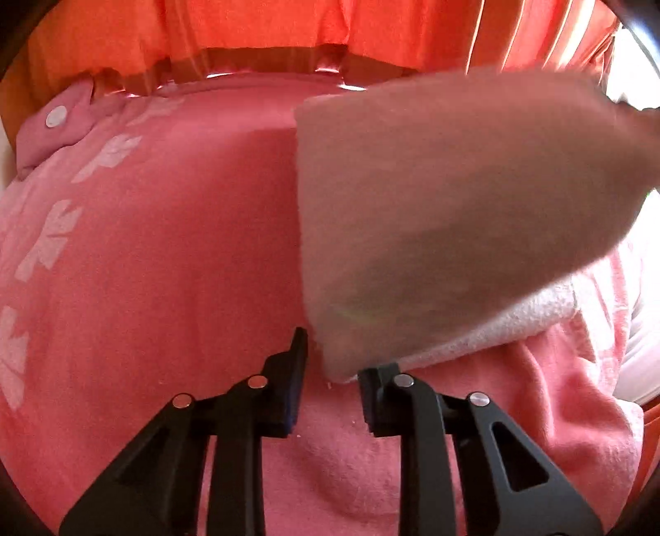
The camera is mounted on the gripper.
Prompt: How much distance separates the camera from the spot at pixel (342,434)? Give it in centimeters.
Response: 12.3 cm

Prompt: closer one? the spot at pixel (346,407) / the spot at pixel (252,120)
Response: The spot at pixel (346,407)

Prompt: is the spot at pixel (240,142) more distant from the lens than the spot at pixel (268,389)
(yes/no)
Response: Yes

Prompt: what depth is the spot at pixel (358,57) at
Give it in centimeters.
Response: 34.6 cm

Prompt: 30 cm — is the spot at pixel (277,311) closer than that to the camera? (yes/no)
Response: Yes

